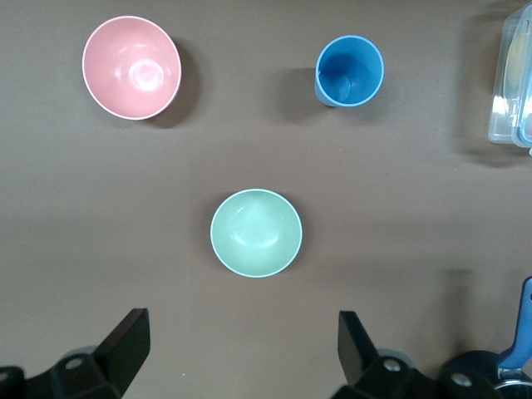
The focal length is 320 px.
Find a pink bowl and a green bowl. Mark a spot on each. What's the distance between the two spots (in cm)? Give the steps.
Pink bowl: pixel (132, 66), depth ~ 47.9 cm
Green bowl: pixel (255, 231), depth ~ 52.9 cm
Difference in the image plane ~ 31.1 cm
Depth difference = 52.9 - 47.9 = 5.0 cm
Straight-line distance = sqrt(difference in the image plane**2 + depth difference**2) = sqrt(31.1**2 + 5.0**2) = 31.5 cm
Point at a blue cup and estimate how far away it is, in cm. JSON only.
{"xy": [350, 70], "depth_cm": 46.9}
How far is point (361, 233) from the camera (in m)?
0.533
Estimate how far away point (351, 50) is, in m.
0.415
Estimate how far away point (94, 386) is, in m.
0.091
